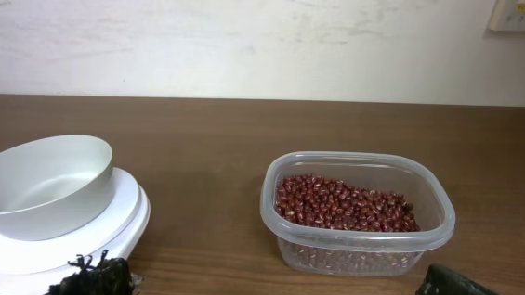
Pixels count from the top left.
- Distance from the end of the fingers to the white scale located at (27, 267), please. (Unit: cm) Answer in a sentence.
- The white scale located at (27, 267) is 26.6 cm away.
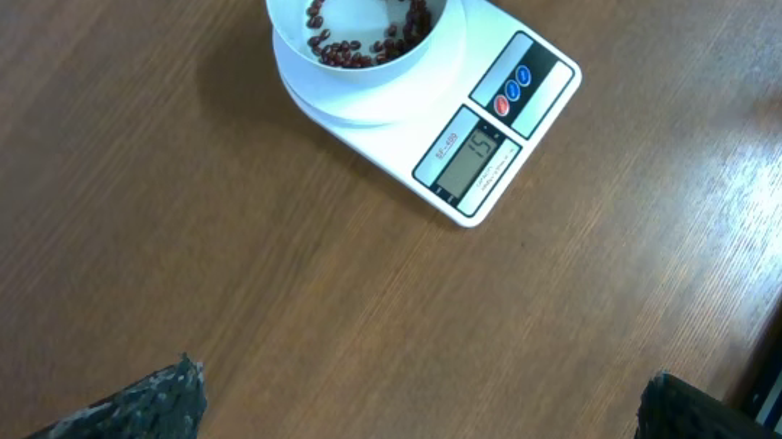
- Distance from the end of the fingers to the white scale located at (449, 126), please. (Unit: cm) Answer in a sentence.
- The white scale located at (449, 126) is 27.6 cm away.
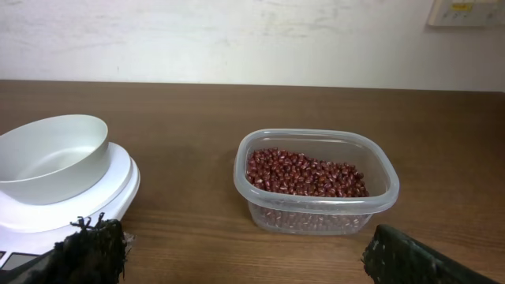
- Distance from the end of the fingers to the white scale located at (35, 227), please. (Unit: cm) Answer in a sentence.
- The white scale located at (35, 227) is 26.5 cm away.
